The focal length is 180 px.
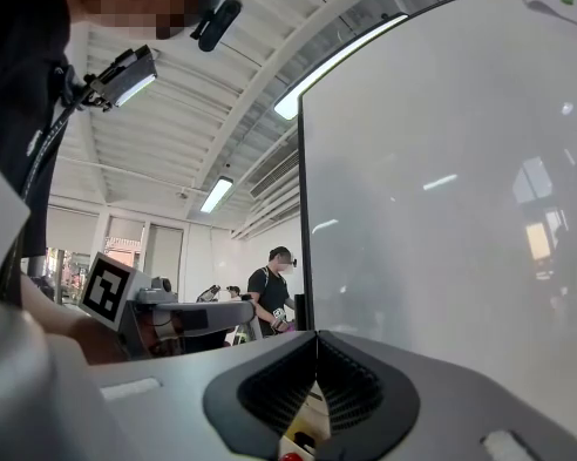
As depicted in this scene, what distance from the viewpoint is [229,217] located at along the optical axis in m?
3.984

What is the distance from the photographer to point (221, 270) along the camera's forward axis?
158.34 inches

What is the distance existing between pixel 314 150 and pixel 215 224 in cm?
405.5

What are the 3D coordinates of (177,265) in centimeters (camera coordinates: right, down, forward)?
(-248.4, 73.5, 367.9)

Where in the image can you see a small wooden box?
[318,414]

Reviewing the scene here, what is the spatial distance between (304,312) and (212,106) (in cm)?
208.9

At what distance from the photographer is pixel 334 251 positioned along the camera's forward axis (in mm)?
279

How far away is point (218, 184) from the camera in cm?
239.3

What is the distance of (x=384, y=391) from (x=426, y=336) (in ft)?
0.592

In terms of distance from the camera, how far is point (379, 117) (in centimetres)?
25.4

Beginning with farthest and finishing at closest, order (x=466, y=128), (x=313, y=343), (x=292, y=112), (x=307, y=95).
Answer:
1. (x=292, y=112)
2. (x=307, y=95)
3. (x=466, y=128)
4. (x=313, y=343)

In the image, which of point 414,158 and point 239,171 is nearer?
point 414,158

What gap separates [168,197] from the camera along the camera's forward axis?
10.100 ft

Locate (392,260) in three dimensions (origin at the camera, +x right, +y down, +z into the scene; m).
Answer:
(0.134, 0.039, 0.202)

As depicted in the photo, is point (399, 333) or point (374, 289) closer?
point (399, 333)

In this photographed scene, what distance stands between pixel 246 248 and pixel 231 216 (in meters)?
0.863

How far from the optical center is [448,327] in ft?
0.422

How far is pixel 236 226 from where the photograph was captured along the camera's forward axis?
4090 mm
